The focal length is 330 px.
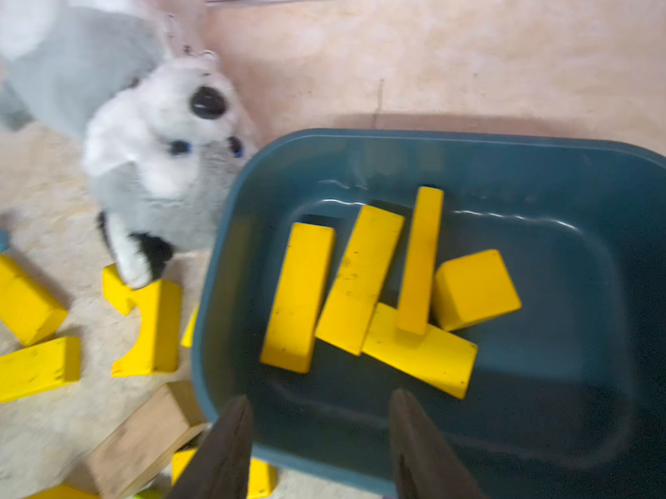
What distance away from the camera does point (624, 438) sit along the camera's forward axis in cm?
18.6

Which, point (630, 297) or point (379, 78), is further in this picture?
point (379, 78)

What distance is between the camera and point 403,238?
0.766ft

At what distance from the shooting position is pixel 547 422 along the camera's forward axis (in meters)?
0.194

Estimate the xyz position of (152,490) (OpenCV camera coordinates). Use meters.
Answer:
(-0.113, 0.139, 0.207)

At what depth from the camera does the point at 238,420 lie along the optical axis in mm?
85

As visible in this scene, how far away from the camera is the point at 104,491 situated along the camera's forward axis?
186 mm

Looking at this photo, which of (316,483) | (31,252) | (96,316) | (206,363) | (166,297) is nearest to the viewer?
(206,363)

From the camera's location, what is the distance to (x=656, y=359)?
0.183 m

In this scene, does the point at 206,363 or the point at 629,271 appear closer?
the point at 206,363

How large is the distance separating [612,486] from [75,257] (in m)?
0.381

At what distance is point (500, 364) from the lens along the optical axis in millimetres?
205

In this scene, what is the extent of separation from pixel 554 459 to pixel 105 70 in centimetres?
33.5

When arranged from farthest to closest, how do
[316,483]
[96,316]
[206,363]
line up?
1. [96,316]
2. [316,483]
3. [206,363]

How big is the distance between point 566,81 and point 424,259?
19.6 cm

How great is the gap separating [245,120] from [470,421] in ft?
0.739

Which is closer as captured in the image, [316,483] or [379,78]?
[316,483]

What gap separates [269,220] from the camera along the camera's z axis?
23.0cm

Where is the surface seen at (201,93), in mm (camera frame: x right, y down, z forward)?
(-75, -83, 180)

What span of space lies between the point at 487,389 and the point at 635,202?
12.3 cm

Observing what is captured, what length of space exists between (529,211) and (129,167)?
24.6cm

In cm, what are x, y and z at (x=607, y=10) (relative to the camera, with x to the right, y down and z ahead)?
(22.6, -18.5, 27.7)

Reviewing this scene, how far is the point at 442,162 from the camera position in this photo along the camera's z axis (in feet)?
0.648
